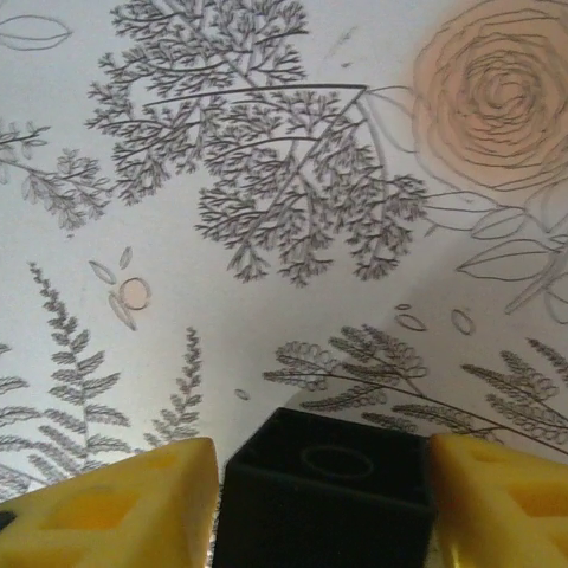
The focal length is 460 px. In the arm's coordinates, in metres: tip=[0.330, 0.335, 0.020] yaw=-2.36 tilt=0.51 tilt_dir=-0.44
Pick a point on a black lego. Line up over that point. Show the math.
Black lego: at (326, 478)
Going straight down, the gripper lands at: (322, 459)
Error right in the image ~ 0.005 m
Error up in the image ~ 0.005 m, after correcting for the viewing angle (in raw pixels, the point is below the landing spot)
Image right, in the arm's axes = (cos(yaw), sin(yaw)) = (cos(-2.36), sin(-2.36)) = (-0.710, -0.704)
Image up, in the arm's axes = (-sin(yaw), cos(yaw)) = (0.704, -0.710)
Move = error right * image right + error up * image up = 0.005 * (-0.710, -0.704) + 0.005 * (0.704, -0.710) = (0.000, -0.007) m
Target = tip + move = (0.330, 0.335) + (0.000, -0.007) = (0.330, 0.328) m
Length of the move = sqrt(0.000**2 + (-0.007)**2) = 0.007 m
Lined up to begin with (within 0.02 m)? 0.007 < 0.02, so yes
